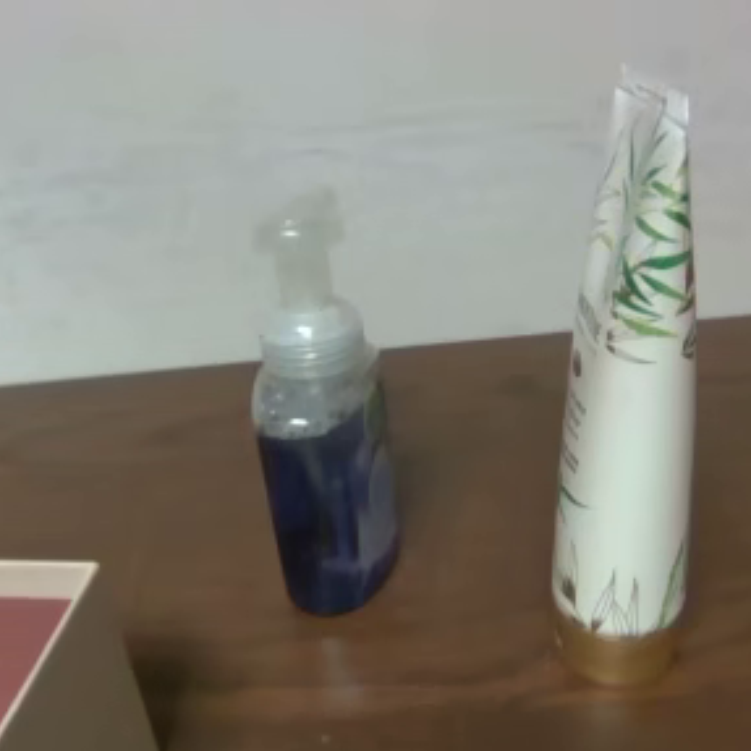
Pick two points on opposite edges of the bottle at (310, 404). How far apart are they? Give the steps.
Real span: about 5.4 cm
Opposite edges: (252, 414), (381, 393)
Span in pixels = sqrt((381 - 252)^2 + (414 - 393)^2) = 131 px
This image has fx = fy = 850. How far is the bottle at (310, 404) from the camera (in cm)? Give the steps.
Depth = focal length * real span / span in pixels = 850 * 5.4 / 131 = 35.0 cm
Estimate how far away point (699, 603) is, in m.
0.355
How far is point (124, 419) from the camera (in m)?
0.556
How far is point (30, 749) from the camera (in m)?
0.225
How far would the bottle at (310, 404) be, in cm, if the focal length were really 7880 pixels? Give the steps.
Depth = focal length * real span / span in pixels = 7880 * 5.4 / 131 = 324.8 cm
